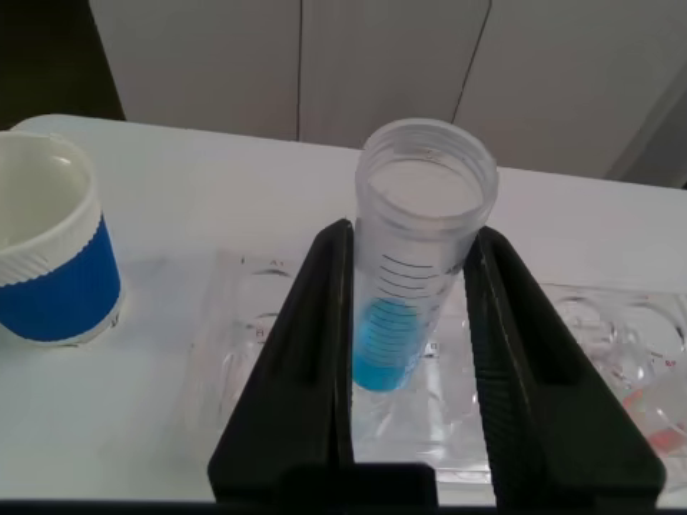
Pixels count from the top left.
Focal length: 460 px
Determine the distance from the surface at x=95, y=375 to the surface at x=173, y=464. ~6.5 centimeters
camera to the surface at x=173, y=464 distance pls ~22.1 centimeters
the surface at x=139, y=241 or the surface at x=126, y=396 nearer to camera The surface at x=126, y=396
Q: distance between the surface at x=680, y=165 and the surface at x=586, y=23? ~47.1 centimeters
